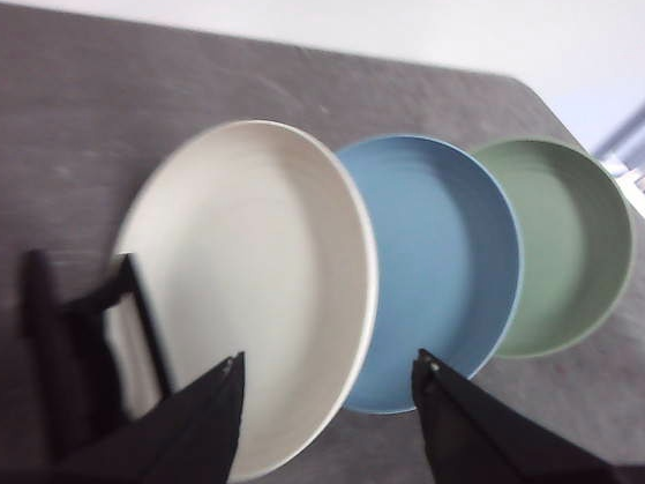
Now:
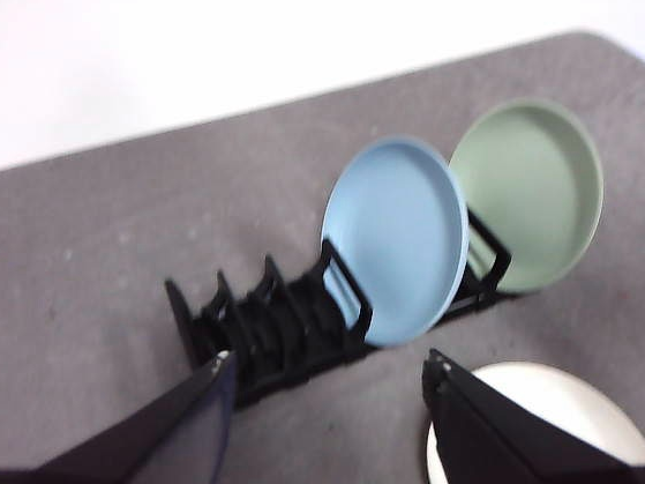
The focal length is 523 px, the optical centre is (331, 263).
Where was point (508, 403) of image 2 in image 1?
on the gripper
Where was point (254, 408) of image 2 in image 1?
hidden
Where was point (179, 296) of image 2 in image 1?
[50, 281]
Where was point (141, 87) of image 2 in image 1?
out of view
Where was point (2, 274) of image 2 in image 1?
out of view
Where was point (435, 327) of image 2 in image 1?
hidden
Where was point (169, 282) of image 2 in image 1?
[35, 253]
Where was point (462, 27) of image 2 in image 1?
[428, 28]
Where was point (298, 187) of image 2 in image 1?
hidden
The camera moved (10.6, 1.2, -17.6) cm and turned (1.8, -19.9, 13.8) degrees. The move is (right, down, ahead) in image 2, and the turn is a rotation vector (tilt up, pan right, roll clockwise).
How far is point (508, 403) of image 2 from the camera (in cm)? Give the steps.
Match in image 1: it moves with the camera, so can't triangulate
Depth: about 10.0 cm
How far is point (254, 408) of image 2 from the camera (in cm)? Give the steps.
Match in image 1: hidden, so can't triangulate
Depth: about 51.0 cm
